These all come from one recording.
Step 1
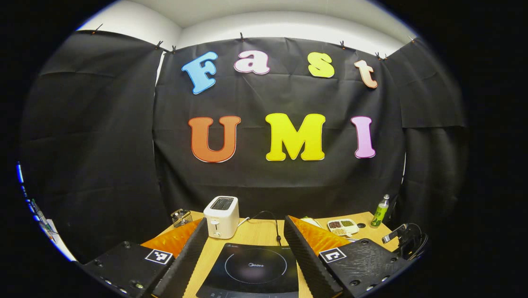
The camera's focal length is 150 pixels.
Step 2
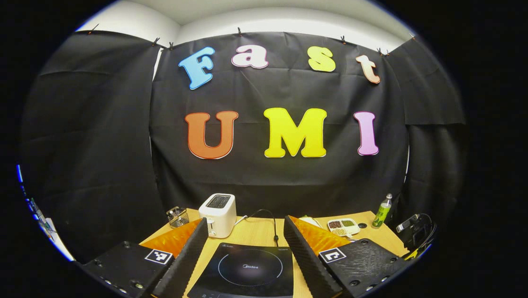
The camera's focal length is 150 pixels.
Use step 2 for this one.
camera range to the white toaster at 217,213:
49.5 centimeters
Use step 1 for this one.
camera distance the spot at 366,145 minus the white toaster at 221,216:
27.1 centimeters
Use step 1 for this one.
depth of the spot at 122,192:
50.1 centimeters
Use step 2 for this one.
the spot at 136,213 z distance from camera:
55.8 centimeters
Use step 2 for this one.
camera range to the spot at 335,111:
78.6 centimeters
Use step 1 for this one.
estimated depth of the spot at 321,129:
82.7 centimeters
